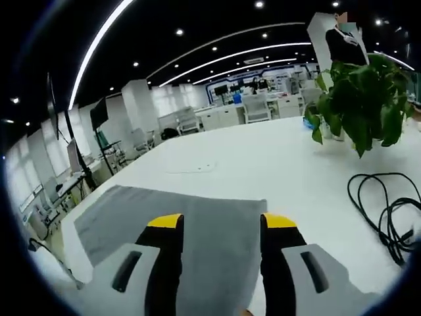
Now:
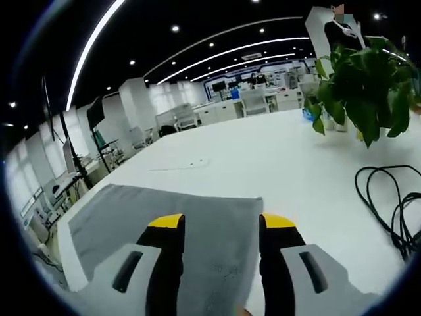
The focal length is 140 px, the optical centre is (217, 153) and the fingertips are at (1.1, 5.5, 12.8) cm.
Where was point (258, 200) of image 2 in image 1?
[263, 202]
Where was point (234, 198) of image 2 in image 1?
[240, 200]
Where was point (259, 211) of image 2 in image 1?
[261, 212]
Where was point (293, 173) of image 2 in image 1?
[293, 179]
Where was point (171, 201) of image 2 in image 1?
[181, 203]
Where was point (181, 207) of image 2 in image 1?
[191, 208]
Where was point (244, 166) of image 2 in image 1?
[248, 171]
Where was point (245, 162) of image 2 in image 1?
[249, 168]
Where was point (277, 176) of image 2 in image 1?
[279, 181]
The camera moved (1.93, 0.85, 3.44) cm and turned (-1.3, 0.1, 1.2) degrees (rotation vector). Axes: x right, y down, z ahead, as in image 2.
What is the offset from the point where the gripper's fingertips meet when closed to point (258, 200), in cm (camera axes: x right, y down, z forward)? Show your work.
Same point in image 1: (263, 202)
Lens distortion: small
With the camera's turn undone = (263, 202) rotated by (1.3, -0.1, -1.2) degrees = (263, 197)
Parallax in x = 263 - 258 = 5 px, too small to triangulate
Depth ≈ 24.2 cm
Right of the camera ≈ 7.7 cm
Down from the camera ≈ 8.7 cm
From the fingertips = (right, down, depth) - fingertips = (7.7, 8.7, 24.2) - (1.1, 5.5, 12.8) = (6.6, 3.2, 11.4) cm
Between the fingers? no
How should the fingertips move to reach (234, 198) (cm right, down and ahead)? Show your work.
Same point in image 1: (240, 200)
Lens distortion: small
With the camera's turn undone = (240, 200) rotated by (1.3, -0.1, -1.2) degrees = (241, 196)
Parallax in x = 241 - 234 = 7 px, too small to triangulate
Depth ≈ 26.8 cm
Right of the camera ≈ 3.3 cm
Down from the camera ≈ 8.9 cm
From the fingertips = (right, down, depth) - fingertips = (3.3, 8.9, 26.8) - (1.1, 5.5, 12.8) = (2.2, 3.4, 14.0) cm
Between the fingers? no
